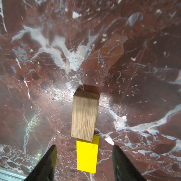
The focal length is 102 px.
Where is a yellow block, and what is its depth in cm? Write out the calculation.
Pixel: (87, 155)
Endpoints: (76, 153), (97, 154)
Size in the image = √((97 - 76)² + (154 - 153)²) = 21 px
Physical size ≈ 3.0 cm
Distance from the camera = focal length × physical size / size in the image = 102 × 3.0 / 21 = 14.6 cm
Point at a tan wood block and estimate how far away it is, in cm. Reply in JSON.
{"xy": [85, 115], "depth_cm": 12.0}
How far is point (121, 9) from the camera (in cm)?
8.8
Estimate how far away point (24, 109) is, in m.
0.156
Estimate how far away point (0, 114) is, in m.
0.170
